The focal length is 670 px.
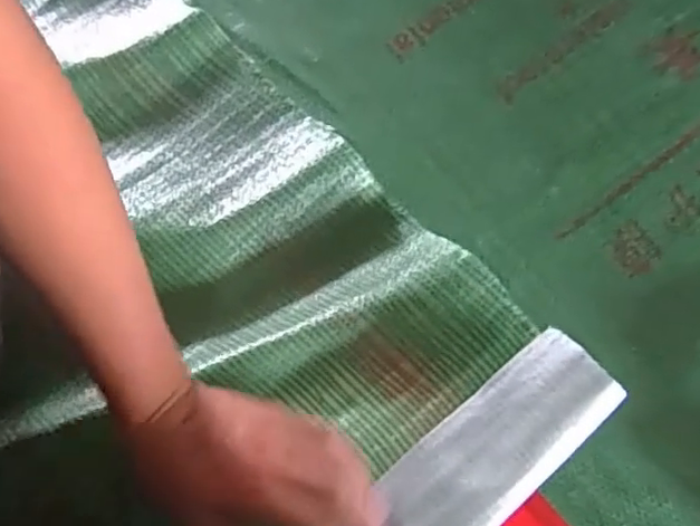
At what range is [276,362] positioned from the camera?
0.549 m

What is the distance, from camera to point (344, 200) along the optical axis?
0.619 m

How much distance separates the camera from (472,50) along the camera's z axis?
0.694m

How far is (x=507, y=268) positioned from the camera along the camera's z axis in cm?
61.9

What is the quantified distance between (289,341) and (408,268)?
119 millimetres

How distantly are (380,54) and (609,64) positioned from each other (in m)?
0.225

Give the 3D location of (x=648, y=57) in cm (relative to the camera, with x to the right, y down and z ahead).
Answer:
(29.2, -19.7, 69.3)

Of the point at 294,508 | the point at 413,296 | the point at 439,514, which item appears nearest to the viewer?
the point at 294,508

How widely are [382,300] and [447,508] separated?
0.580ft

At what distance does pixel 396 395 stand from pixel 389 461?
0.057m

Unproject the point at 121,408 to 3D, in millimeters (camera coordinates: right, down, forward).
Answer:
(-154, 98, 442)

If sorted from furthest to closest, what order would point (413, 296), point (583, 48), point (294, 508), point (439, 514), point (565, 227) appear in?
point (583, 48)
point (565, 227)
point (413, 296)
point (439, 514)
point (294, 508)

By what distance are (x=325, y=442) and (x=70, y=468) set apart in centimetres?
23.3

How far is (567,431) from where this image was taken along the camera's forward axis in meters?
0.482

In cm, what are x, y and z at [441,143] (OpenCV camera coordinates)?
(8.7, -11.0, 65.9)

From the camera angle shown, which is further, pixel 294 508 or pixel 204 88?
pixel 204 88

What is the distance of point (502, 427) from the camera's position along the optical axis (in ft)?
1.625

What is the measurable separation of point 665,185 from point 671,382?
186 mm

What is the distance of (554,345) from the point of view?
51.0 cm

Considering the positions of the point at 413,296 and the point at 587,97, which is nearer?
the point at 413,296

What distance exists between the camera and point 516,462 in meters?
0.482

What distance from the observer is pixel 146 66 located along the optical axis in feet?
2.212

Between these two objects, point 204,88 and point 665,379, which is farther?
point 204,88
